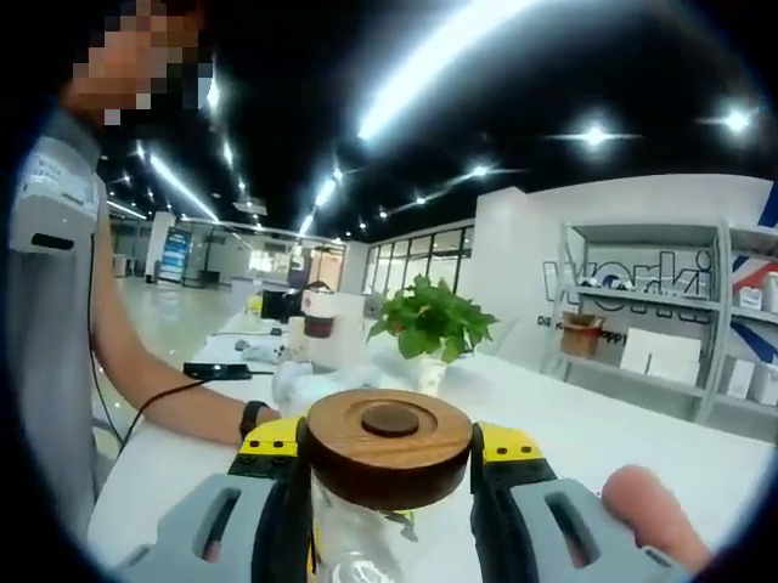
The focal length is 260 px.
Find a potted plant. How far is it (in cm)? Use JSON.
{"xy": [432, 329], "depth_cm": 69.7}
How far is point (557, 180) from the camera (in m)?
2.528
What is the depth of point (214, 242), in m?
5.056
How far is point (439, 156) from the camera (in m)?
2.888
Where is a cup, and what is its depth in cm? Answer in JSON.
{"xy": [319, 340], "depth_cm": 59.6}
